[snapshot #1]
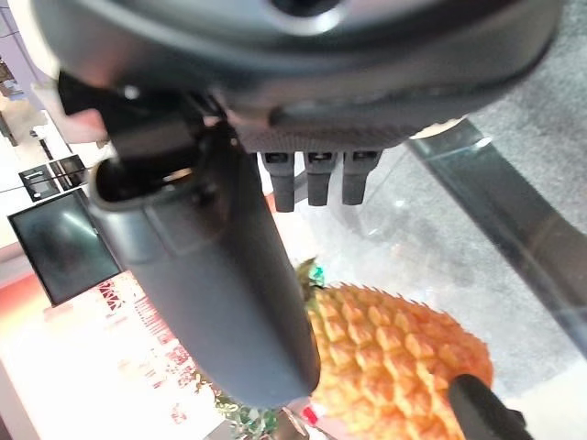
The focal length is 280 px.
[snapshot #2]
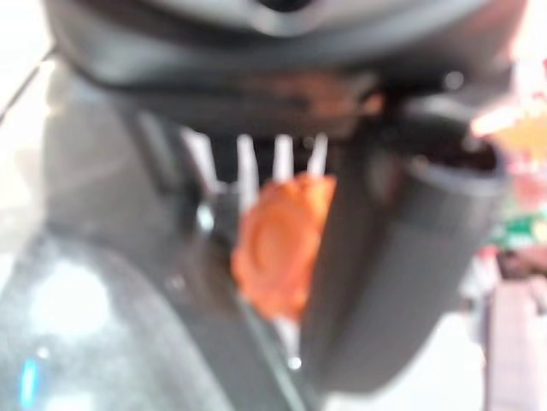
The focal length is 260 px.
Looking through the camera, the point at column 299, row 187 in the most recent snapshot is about 12.8 cm away.
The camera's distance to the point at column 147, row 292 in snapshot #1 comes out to 6.4 cm.
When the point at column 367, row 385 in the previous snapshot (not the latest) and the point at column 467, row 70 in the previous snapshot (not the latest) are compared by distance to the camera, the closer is the point at column 467, row 70 in the previous snapshot (not the latest).
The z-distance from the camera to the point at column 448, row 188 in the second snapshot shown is 4.3 cm.
